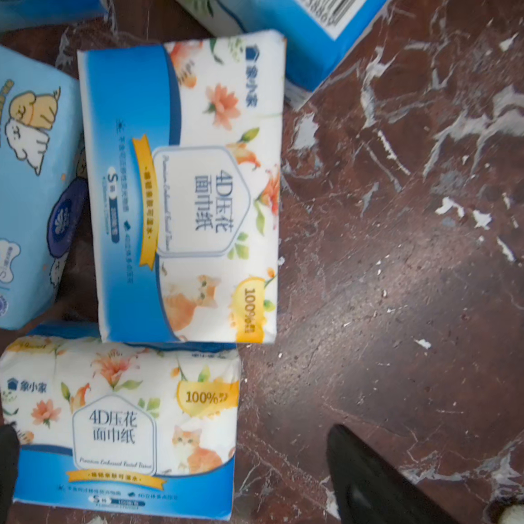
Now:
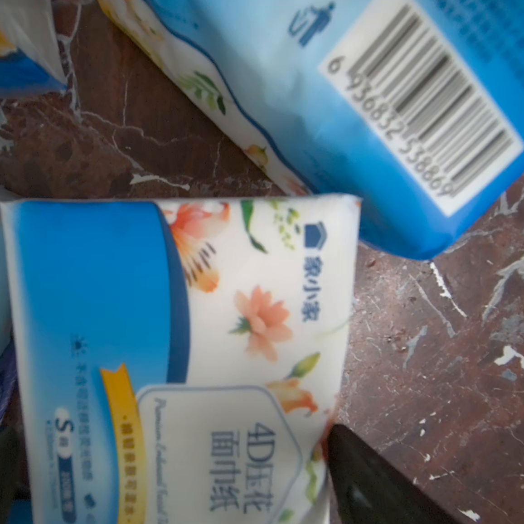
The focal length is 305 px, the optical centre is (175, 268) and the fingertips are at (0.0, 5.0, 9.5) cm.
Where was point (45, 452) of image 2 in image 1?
[101, 197]
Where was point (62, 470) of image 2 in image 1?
[111, 207]
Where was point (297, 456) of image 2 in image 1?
[247, 195]
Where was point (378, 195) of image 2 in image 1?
[295, 34]
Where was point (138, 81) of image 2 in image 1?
[157, 8]
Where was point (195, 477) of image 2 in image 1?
[186, 206]
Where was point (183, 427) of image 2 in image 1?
[179, 173]
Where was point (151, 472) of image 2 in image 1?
[161, 203]
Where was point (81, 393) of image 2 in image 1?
[122, 155]
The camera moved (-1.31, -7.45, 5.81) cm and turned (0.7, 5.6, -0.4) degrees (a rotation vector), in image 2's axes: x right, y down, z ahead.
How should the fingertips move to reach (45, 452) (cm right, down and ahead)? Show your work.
Same point in image 1: (101, 197)
Lens distortion: small, but non-square pixels can throw off triangulation
Depth ≈ 8.0 cm
Right of the camera ≈ -3.4 cm
Down from the camera ≈ 4.5 cm
Offset = (right, down, depth) − fingertips = (-3.4, 4.5, 8.0) − (0.0, 5.0, 9.5) = (-3.4, -0.5, -1.5) cm
Between the fingers? maybe
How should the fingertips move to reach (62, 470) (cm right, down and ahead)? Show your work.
Same point in image 1: (111, 207)
Lens distortion: small
Without the rotation = (111, 207) rotated by (-0.7, -5.6, 0.4) degrees = (80, 209)
Disparity in y = 209 − 470 = -261 px
Pixels from centre = 209 − 268 = -59 px
Depth = (focal length × move down − pixels from centre × move ahead) ÷ disparity = (305 × (-7.45) − (-59) × 5.81) ÷ (-261) = (-2272.25 − (-342.79)) ÷ (-261) = -1929.46 ÷ (-261) = 7.4 cm
Right of the camera ≈ -2.7 cm
Down from the camera ≈ 4.6 cm
Offset = (right, down, depth) − fingertips = (-2.7, 4.6, 7.4) − (0.0, 5.0, 9.5) = (-2.7, -0.4, -2.1) cm
Between the fingers? maybe
